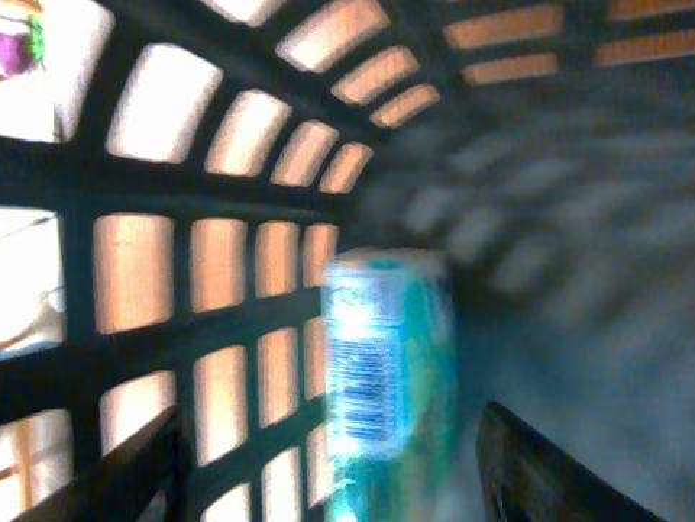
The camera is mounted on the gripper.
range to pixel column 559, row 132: 14.3 centimetres
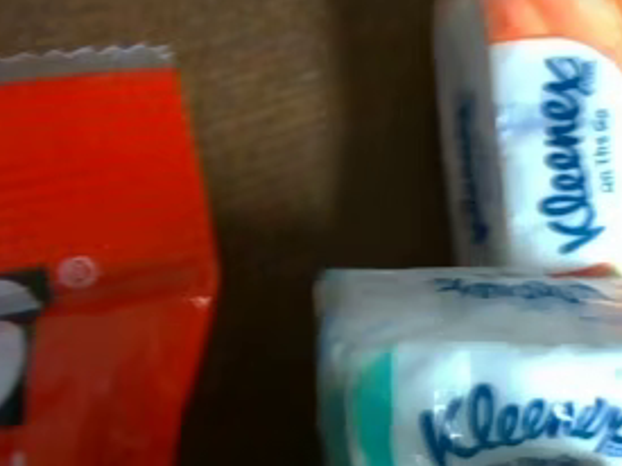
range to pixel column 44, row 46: 12.7 centimetres
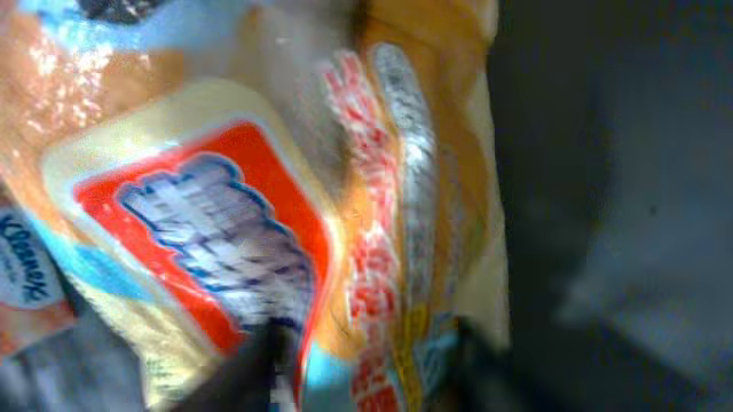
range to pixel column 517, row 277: 10.9 centimetres
